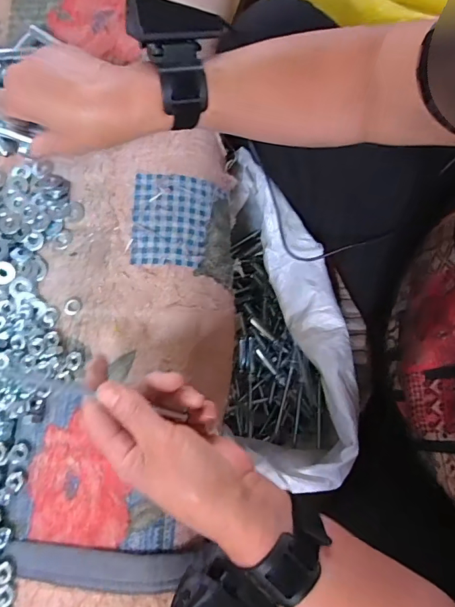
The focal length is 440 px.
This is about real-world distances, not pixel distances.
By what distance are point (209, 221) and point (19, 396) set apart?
22.1cm

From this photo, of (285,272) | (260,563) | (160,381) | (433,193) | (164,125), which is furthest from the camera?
(285,272)

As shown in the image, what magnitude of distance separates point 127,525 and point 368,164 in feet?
1.332

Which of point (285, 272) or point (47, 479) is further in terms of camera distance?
point (285, 272)

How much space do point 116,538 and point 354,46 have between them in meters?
0.424

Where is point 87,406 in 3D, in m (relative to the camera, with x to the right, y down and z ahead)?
(-0.097, 0.071, 0.306)

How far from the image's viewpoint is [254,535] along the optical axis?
0.870 ft

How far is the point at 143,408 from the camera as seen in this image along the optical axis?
0.295 meters

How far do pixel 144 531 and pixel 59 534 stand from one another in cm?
6.7

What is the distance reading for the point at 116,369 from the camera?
0.372 meters

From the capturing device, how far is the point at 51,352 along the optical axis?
371 mm

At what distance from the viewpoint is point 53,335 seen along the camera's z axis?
37.8 centimetres

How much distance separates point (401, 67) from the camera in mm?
340

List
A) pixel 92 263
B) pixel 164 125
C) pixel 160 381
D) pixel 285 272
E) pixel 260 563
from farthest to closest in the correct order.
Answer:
pixel 285 272 → pixel 92 263 → pixel 164 125 → pixel 160 381 → pixel 260 563

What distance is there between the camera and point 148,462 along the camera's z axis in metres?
0.280

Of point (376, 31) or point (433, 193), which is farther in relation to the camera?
point (433, 193)

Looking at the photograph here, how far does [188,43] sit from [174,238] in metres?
0.152

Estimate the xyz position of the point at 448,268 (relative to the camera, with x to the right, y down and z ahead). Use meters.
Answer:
(0.165, -0.027, 0.332)

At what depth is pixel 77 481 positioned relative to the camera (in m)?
0.354

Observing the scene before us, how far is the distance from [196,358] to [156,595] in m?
0.180

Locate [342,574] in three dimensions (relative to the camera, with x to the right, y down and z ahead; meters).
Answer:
(0.072, 0.169, 0.277)

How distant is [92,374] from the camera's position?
0.314m

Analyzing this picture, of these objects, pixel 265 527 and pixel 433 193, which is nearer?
pixel 265 527
